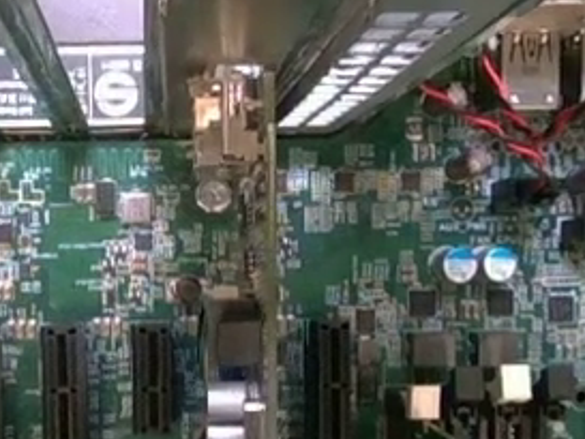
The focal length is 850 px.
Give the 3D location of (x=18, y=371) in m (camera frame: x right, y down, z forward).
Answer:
(-0.063, 0.035, 0.188)

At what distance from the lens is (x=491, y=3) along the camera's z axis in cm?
10.8

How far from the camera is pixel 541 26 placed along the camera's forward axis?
19.2 cm

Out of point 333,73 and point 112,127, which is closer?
point 333,73

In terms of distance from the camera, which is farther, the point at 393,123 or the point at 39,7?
the point at 393,123

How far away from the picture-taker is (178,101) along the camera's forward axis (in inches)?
6.28

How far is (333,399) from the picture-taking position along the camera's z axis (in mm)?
195

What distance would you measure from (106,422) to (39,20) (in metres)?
0.11

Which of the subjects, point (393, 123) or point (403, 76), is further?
point (393, 123)

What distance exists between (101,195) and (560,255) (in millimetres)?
109

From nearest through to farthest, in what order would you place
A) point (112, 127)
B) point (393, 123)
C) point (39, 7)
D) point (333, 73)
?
1. point (39, 7)
2. point (333, 73)
3. point (112, 127)
4. point (393, 123)

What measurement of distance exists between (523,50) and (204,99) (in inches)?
3.03

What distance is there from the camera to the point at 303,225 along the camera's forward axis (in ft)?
0.66

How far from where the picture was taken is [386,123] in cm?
20.6

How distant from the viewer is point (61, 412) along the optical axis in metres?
0.18

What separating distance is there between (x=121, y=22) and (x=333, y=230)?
3.91 inches

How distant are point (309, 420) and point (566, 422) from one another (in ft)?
0.21

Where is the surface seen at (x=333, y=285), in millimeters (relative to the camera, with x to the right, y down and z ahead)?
(9, 16, 202)

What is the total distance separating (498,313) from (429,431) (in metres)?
0.04

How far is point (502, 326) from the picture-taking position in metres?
0.21

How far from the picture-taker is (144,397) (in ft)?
0.62

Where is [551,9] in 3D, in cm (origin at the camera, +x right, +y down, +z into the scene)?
(5.0, -4.1, 18.2)

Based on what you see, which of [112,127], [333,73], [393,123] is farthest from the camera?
[393,123]
